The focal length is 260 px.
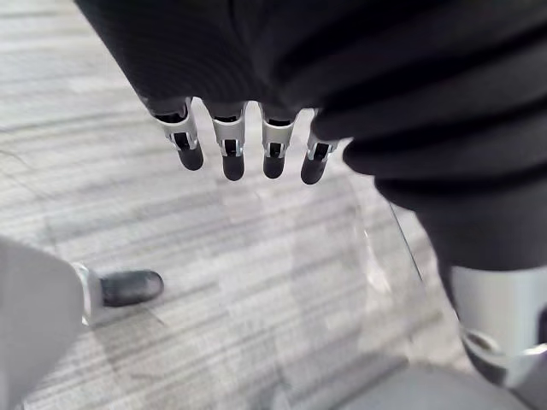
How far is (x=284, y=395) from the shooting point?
1.809 ft

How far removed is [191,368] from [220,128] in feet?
1.790

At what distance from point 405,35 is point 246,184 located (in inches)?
23.54

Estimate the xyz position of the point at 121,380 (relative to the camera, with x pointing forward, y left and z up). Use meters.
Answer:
(0.474, 0.295, -0.311)

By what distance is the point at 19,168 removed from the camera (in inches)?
20.19

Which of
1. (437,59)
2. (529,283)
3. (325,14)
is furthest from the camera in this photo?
(529,283)

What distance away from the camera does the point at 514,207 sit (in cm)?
9.0

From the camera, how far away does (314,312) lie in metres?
0.618

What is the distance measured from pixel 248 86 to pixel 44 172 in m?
0.656

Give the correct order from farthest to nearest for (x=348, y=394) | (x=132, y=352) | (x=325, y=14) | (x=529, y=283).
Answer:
(x=348, y=394) > (x=132, y=352) > (x=529, y=283) > (x=325, y=14)

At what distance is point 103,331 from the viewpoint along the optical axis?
48.4 cm

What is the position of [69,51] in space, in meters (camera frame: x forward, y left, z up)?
(0.596, 0.493, 0.373)

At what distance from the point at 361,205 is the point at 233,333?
1.558 feet

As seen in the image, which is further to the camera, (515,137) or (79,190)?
(79,190)

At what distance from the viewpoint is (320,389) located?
0.578 meters

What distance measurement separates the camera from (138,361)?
0.489m

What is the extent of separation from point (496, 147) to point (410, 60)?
36mm

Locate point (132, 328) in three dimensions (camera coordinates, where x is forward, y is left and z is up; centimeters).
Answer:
(50.0, 28.9, -22.5)

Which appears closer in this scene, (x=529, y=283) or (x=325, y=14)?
(x=325, y=14)

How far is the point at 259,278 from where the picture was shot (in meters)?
0.599

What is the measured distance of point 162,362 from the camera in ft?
1.643

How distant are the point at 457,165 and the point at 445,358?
0.833 metres

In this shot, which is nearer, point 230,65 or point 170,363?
point 230,65
